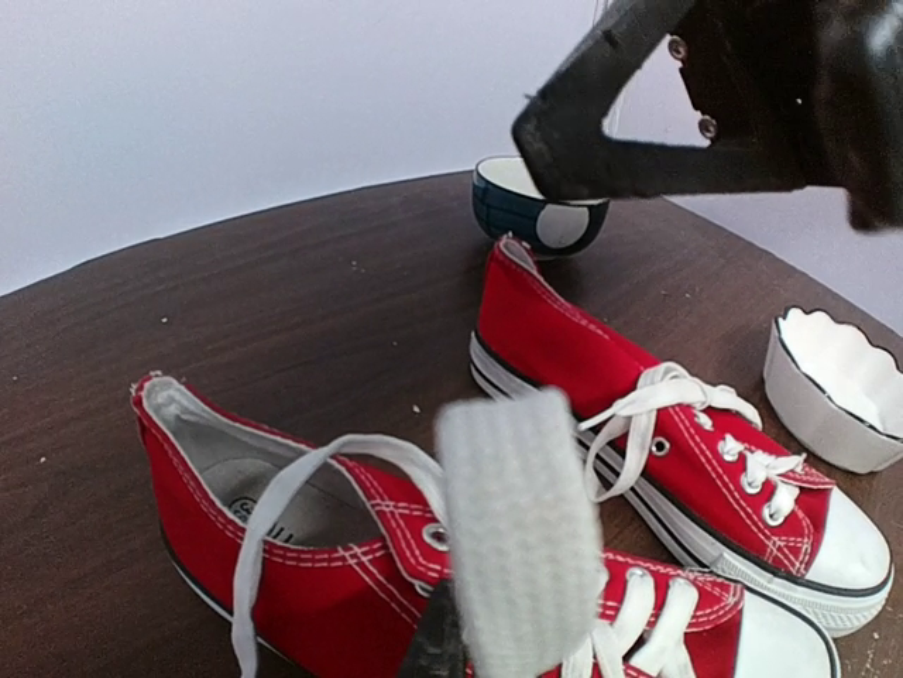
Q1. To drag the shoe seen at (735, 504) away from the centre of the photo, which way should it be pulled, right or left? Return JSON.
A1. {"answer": "right"}

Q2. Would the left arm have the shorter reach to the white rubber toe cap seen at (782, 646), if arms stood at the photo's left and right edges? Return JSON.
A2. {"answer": "no"}

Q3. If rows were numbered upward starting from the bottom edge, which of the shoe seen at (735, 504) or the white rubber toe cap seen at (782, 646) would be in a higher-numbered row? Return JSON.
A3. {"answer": "the shoe"}

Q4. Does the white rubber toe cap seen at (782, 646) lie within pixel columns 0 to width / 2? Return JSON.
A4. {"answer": "no"}

